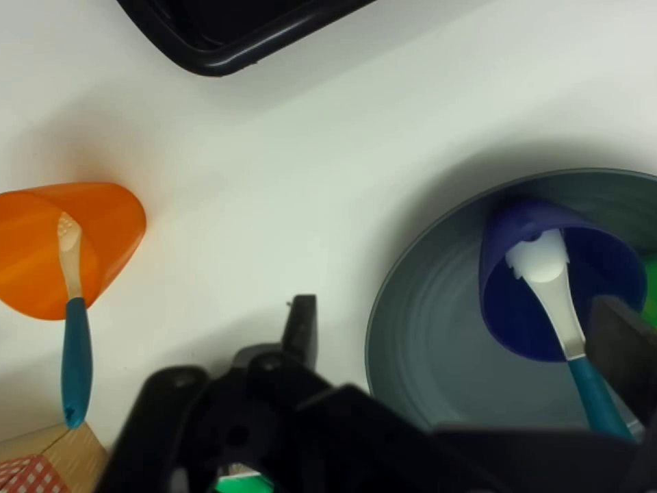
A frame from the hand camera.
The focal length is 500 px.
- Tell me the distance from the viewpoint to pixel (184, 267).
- Roughly 0.368 m.
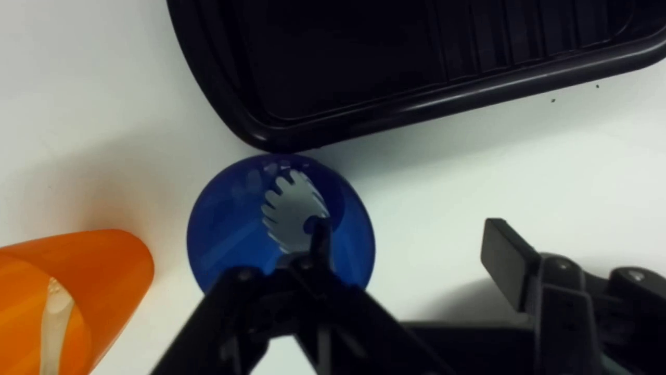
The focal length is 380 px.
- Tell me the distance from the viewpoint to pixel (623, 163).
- Roughly 0.216 m.
